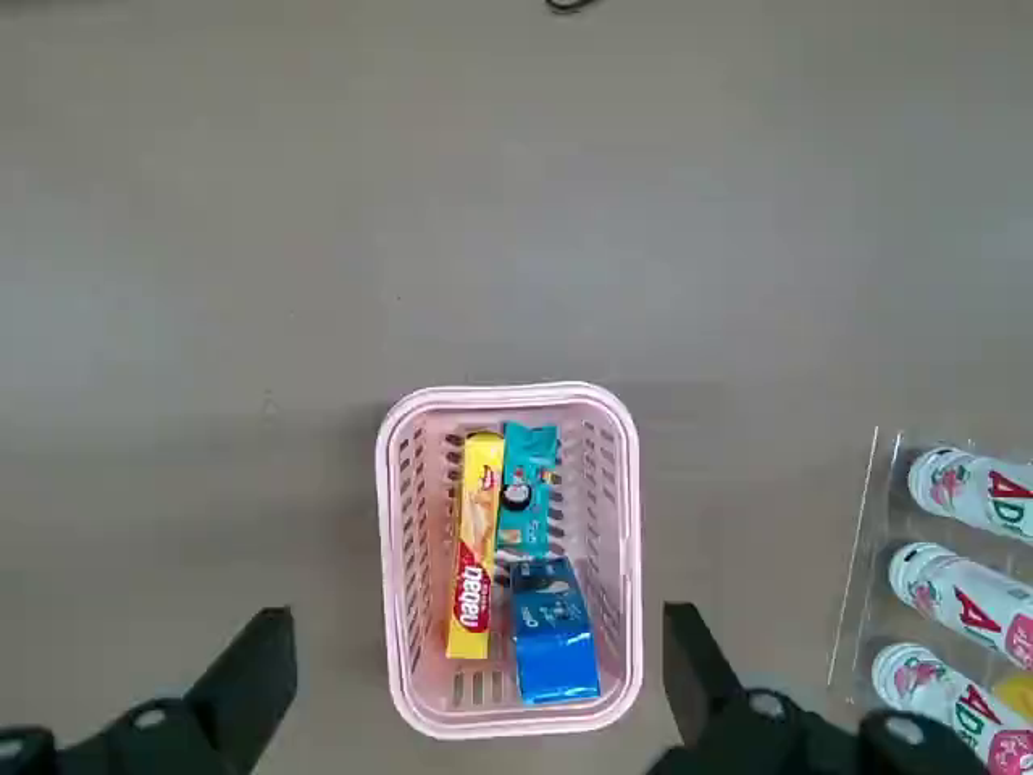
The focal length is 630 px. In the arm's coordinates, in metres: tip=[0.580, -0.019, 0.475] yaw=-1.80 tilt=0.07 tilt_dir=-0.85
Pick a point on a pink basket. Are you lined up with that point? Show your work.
Pink basket: pixel (397, 565)
Spot straight below the gripper: (491, 428)
Error right in the picture: about -0.075 m
Error up in the picture: about -0.099 m
Picture right, in the arm's axes = (cos(yaw), sin(yaw)) = (cos(-1.80), sin(-1.80)) = (-0.227, -0.974)
Picture up, in the arm's axes = (-sin(yaw), cos(yaw)) = (0.974, -0.227)
Move = error right * picture right + error up * picture up = -0.075 * (-0.227, -0.974) + (-0.099) * (0.974, -0.227) = (-0.079, 0.096) m
Goal = tip + move = (0.580, -0.019) + (-0.079, 0.096) = (0.501, 0.077) m
Length of the move = sqrt((-0.079)^2 + 0.096^2) = 0.124 m
Lined up (within 0.02 m)? 0.124 >= 0.02, so no
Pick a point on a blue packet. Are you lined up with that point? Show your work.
Blue packet: pixel (556, 632)
Spot straight below the gripper: (491, 428)
Error right in the picture: about 0.046 m
Error up in the picture: about -0.144 m
Picture right, in the arm's axes = (cos(yaw), sin(yaw)) = (cos(-1.80), sin(-1.80)) = (-0.227, -0.974)
Picture up, in the arm's axes = (-sin(yaw), cos(yaw)) = (0.974, -0.227)
Move = error right * picture right + error up * picture up = 0.046 * (-0.227, -0.974) + (-0.144) * (0.974, -0.227) = (-0.151, -0.012) m
Goal = tip + move = (0.580, -0.019) + (-0.151, -0.012) = (0.429, -0.031) m
Length of the move = sqrt((-0.151)^2 + (-0.012)^2) = 0.151 m
Lined up (within 0.02 m)? 0.151 >= 0.02, so no
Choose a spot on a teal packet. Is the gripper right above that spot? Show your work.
Teal packet: pixel (528, 483)
Spot straight below the gripper: (491, 428)
Error right in the picture: about 0.033 m
Error up in the picture: about -0.058 m
Picture right, in the arm's axes = (cos(yaw), sin(yaw)) = (cos(-1.80), sin(-1.80)) = (-0.227, -0.974)
Picture up, in the arm's axes = (-sin(yaw), cos(yaw)) = (0.974, -0.227)
Move = error right * picture right + error up * picture up = 0.033 * (-0.227, -0.974) + (-0.058) * (0.974, -0.227) = (-0.064, -0.019) m
Goal = tip + move = (0.580, -0.019) + (-0.064, -0.019) = (0.516, -0.038) m
Length of the move = sqrt((-0.064)^2 + (-0.019)^2) = 0.067 m
Lined up (within 0.02 m)? 0.067 >= 0.02, so no
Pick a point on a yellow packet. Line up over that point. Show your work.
Yellow packet: pixel (476, 549)
Spot straight below the gripper: (491, 428)
Error right in the picture: about -0.014 m
Error up in the picture: about -0.102 m
Picture right, in the arm's axes = (cos(yaw), sin(yaw)) = (cos(-1.80), sin(-1.80)) = (-0.227, -0.974)
Picture up, in the arm's axes = (-sin(yaw), cos(yaw)) = (0.974, -0.227)
Move = error right * picture right + error up * picture up = -0.014 * (-0.227, -0.974) + (-0.102) * (0.974, -0.227) = (-0.096, 0.037) m
Goal = tip + move = (0.580, -0.019) + (-0.096, 0.037) = (0.484, 0.018) m
Length of the move = sqrt((-0.096)^2 + 0.037^2) = 0.103 m
Lined up to begin with (within 0.02 m)? 0.103 >= 0.02, so no
